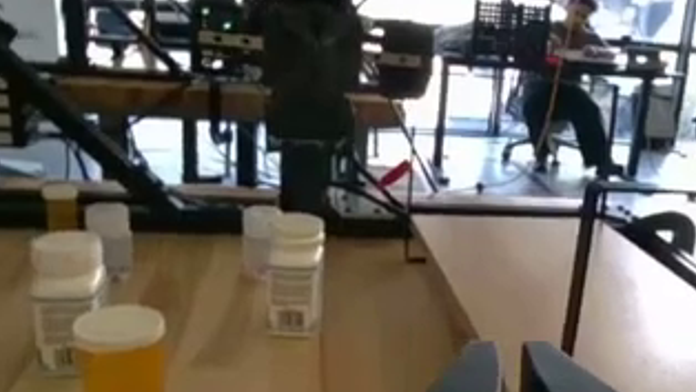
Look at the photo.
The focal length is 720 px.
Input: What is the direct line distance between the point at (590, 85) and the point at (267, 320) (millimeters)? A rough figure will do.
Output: Approximately 3647 millimetres.
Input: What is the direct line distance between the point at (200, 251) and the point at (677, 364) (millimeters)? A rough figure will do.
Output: Approximately 442 millimetres.
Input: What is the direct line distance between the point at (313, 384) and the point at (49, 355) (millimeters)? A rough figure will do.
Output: Approximately 164 millimetres.
